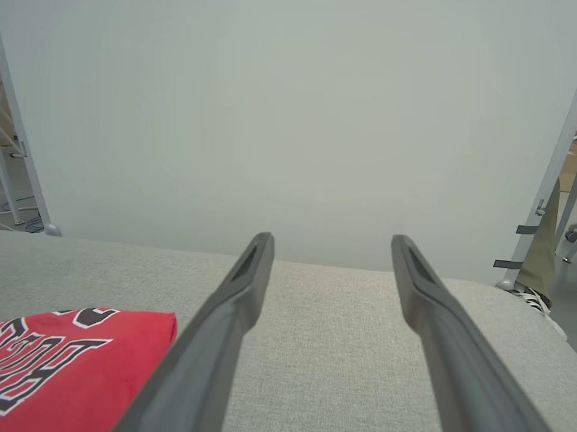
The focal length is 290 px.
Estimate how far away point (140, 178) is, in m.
0.691
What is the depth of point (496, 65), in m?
0.522
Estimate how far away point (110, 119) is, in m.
0.641
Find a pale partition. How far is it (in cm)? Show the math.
Pixel: (299, 120)
Edge pixels: (29, 141), (556, 141)
Apparent span = 556 - 29 = 527 px
True span ≈ 117.8 cm
Distance from the camera = focal length * true span / apparent span = 290 * 117.8 / 527 = 64.8 cm
